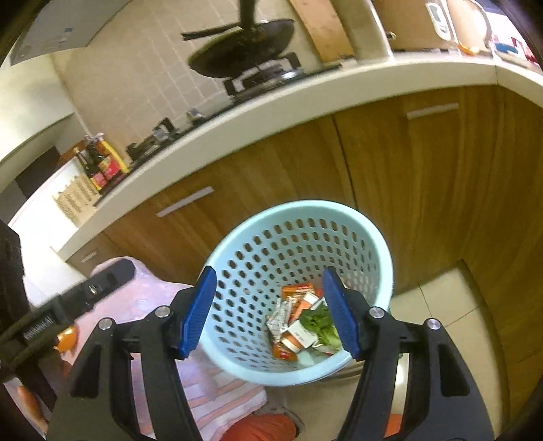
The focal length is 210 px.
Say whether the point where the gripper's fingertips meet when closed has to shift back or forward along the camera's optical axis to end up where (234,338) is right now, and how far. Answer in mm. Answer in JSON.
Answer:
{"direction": "forward", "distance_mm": 147}

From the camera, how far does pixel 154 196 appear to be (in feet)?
1.183

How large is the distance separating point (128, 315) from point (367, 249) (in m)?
0.348

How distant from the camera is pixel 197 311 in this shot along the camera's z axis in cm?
8.2

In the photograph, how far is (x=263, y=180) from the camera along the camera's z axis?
1.166 feet

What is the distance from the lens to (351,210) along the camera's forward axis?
0.904 ft

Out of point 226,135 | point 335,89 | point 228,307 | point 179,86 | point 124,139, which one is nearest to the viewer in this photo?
point 335,89

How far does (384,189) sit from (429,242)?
11.67 inches

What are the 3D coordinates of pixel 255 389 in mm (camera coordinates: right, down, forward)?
(-24, 270, 254)

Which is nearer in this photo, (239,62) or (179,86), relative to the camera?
(239,62)

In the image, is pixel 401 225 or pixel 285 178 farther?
pixel 401 225

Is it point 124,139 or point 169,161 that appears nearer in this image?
point 169,161

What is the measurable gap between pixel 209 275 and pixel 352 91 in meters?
0.290

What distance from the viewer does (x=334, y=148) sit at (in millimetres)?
317

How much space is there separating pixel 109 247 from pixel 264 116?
1.782 ft

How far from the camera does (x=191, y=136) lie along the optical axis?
0.305m

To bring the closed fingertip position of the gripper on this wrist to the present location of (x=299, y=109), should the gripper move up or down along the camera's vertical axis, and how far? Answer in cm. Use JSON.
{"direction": "up", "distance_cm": 19.3}

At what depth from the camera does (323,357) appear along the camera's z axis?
327mm

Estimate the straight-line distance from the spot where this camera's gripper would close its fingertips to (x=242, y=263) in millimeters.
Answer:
243

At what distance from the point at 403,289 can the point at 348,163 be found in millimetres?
627

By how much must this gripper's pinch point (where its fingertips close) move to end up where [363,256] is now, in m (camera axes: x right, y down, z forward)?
(0.134, 0.015, 0.152)

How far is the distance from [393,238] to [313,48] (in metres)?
0.721

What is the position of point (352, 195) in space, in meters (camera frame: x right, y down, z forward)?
(0.156, -0.049, 0.379)

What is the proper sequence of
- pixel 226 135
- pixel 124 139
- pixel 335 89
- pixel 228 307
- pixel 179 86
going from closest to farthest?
pixel 335 89 → pixel 226 135 → pixel 228 307 → pixel 179 86 → pixel 124 139

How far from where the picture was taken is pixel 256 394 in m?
0.252

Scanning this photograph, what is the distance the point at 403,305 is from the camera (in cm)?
67.7

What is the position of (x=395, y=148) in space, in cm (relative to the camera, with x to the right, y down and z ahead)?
(22.3, -13.0, 31.0)
